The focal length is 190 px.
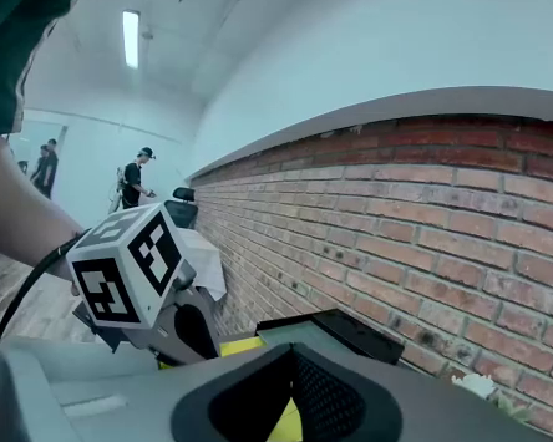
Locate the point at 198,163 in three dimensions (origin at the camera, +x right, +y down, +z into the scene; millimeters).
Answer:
(-1069, -804, 2537)

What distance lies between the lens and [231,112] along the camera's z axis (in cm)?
174.6

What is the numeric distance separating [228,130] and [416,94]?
1.550 meters

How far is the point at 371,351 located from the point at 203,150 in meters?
2.749

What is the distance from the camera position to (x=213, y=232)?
182.1 cm

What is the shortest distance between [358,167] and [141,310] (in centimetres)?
69.5

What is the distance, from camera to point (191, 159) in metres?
3.324

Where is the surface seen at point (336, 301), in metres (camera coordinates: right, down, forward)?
(0.202, 0.270, 0.570)

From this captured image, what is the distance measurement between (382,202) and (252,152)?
39.35 inches

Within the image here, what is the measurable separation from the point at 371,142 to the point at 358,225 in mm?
303

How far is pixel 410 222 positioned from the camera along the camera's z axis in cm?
44.5

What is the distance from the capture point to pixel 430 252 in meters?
0.383

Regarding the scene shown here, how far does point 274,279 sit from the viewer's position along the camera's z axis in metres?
0.879

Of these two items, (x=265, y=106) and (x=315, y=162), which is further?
(x=265, y=106)

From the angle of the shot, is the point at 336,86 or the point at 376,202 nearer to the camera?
the point at 376,202

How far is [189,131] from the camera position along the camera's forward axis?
12.482ft

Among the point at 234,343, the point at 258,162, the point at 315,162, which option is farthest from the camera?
the point at 258,162

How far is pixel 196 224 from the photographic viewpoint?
2545 mm

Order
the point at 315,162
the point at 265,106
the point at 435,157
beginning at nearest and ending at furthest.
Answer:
the point at 435,157 < the point at 315,162 < the point at 265,106

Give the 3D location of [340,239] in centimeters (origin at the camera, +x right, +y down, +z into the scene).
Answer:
(22.2, 6.1, 62.5)

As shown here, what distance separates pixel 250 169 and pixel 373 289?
116.4 centimetres

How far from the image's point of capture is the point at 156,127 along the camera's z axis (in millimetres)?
3477

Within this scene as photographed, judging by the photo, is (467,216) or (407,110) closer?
(467,216)
